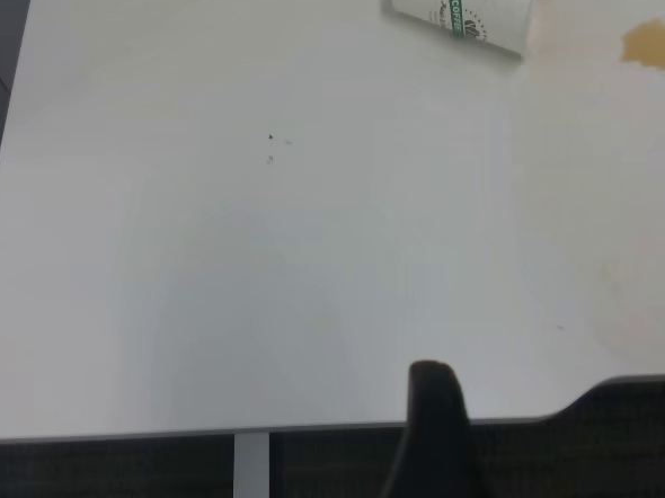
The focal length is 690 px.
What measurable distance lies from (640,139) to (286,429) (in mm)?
361

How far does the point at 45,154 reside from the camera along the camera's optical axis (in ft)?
1.853

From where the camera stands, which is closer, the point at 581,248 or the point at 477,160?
the point at 581,248

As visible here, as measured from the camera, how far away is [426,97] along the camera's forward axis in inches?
22.97

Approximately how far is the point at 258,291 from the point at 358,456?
2.932ft

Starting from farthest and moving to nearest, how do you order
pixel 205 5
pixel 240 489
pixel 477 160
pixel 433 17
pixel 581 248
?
1. pixel 240 489
2. pixel 205 5
3. pixel 433 17
4. pixel 477 160
5. pixel 581 248

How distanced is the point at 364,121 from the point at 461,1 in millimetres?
119

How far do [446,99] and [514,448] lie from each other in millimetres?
926

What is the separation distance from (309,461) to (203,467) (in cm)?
20.2

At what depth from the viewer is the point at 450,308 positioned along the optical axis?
0.500 metres

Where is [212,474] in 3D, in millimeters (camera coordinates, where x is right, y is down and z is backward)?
(-227, 429, -1312)

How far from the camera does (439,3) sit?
572 millimetres

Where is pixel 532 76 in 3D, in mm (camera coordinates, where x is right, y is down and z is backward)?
(169, -147, -591)

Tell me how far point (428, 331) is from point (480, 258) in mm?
71

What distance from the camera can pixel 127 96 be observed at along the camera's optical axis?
1.933 feet

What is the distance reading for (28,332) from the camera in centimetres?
49.9

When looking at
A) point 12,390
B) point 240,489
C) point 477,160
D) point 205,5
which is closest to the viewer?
point 12,390

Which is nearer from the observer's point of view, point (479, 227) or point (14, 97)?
point (479, 227)

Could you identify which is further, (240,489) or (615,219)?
(240,489)

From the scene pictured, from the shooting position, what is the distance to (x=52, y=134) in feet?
1.882

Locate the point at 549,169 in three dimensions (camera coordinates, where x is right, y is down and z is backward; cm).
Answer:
(17.1, -6.3, -55.0)

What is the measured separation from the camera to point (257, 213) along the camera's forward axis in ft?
1.764

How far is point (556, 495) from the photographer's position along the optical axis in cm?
127.9
